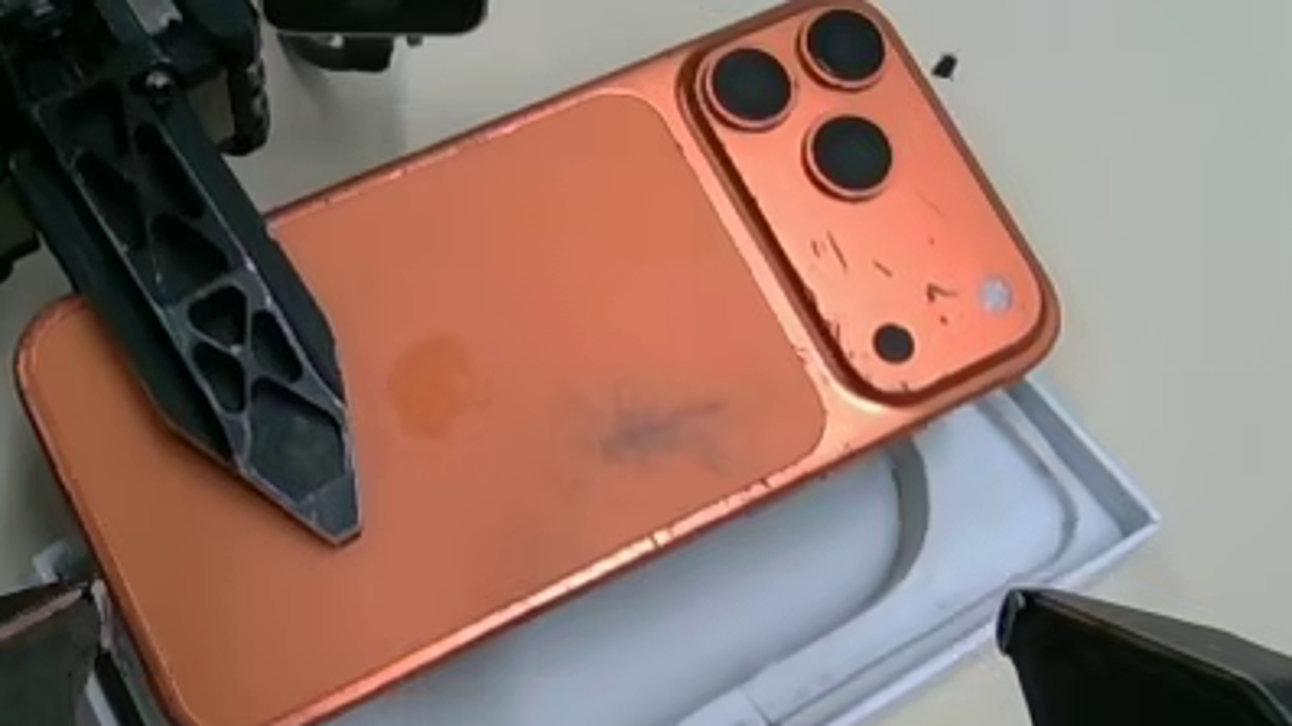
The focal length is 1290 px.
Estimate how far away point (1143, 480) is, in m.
0.252
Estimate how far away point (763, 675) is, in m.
0.228
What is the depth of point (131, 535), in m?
0.182
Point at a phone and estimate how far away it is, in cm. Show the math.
Position in the image: (649, 301)
Edge pixels: (443, 147), (637, 560)
Size in pixels = sqrt((637 - 443)^2 + (560 - 147)^2) = 456 px
Actual size: about 7.5 cm
Depth = focal length * actual size / size in pixels = 1290 * 7.5 / 456 = 21.2 cm
